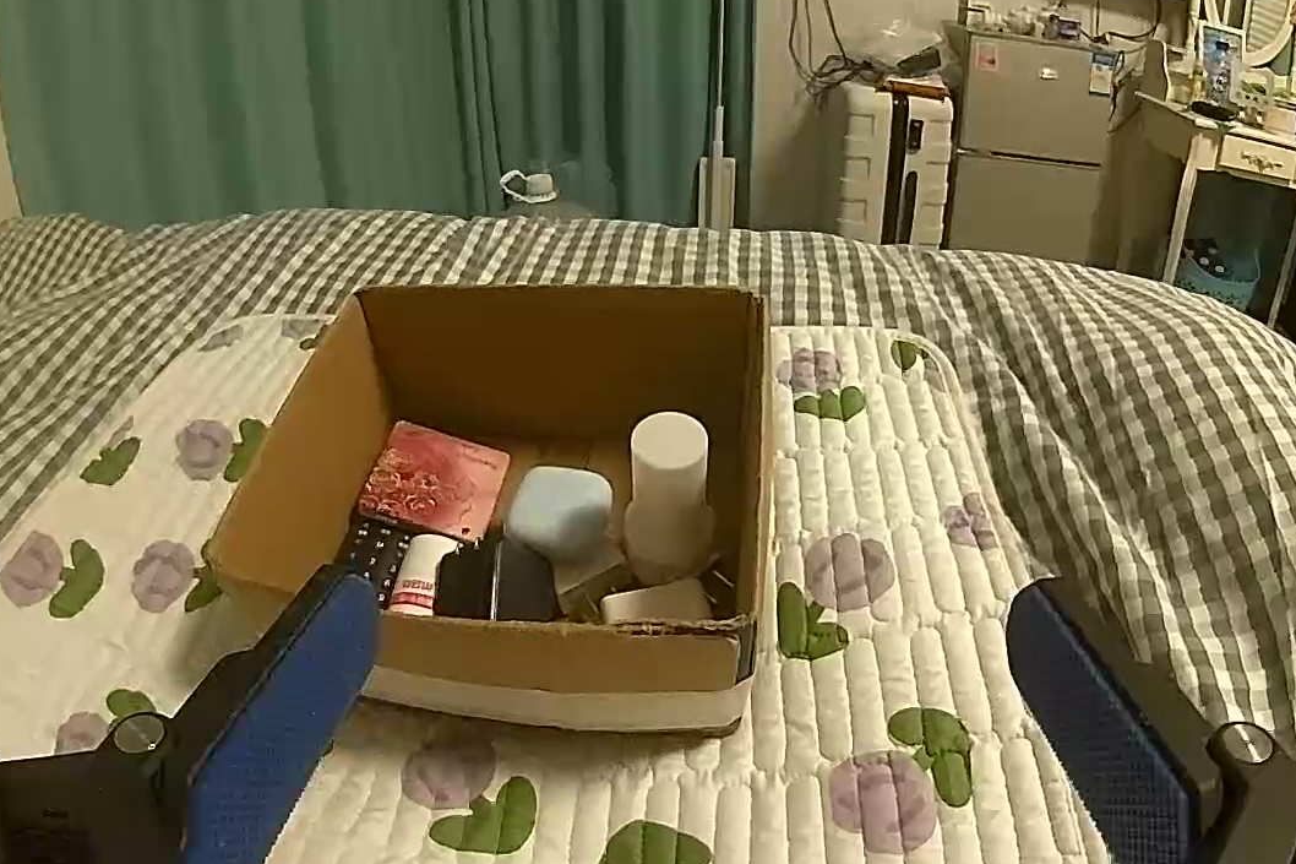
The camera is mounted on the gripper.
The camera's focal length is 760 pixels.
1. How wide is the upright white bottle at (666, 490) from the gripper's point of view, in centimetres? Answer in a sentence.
For the upright white bottle at (666, 490), the width is 3 centimetres.
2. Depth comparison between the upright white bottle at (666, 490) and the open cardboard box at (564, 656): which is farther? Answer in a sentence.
As for the upright white bottle at (666, 490) and the open cardboard box at (564, 656), the farther away is the upright white bottle.
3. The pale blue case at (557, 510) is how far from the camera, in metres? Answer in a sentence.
The pale blue case at (557, 510) lies at roughly 0.35 metres from the camera.
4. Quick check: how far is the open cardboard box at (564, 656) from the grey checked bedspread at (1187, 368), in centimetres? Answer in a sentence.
Between the open cardboard box at (564, 656) and the grey checked bedspread at (1187, 368), the distance is 36 centimetres.
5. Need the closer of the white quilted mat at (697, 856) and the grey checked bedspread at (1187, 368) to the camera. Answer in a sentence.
Of the white quilted mat at (697, 856) and the grey checked bedspread at (1187, 368), the lower depth value goes to the white quilted mat.
